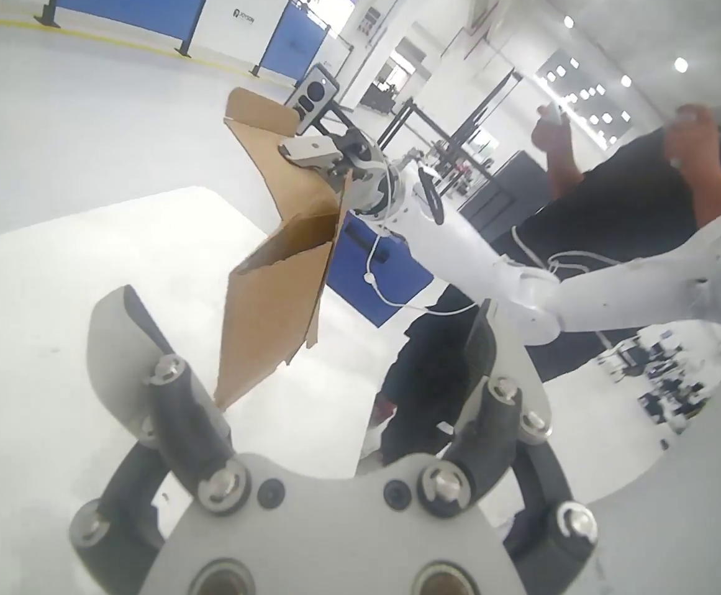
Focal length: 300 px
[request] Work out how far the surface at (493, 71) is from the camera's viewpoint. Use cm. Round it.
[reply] 594 centimeters
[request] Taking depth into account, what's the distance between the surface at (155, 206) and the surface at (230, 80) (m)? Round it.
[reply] 3.93 meters
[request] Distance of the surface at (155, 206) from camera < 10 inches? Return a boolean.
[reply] false
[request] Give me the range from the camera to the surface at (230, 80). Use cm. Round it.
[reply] 335 centimeters
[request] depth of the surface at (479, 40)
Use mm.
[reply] 5801 millimeters
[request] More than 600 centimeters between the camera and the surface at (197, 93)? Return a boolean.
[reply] false
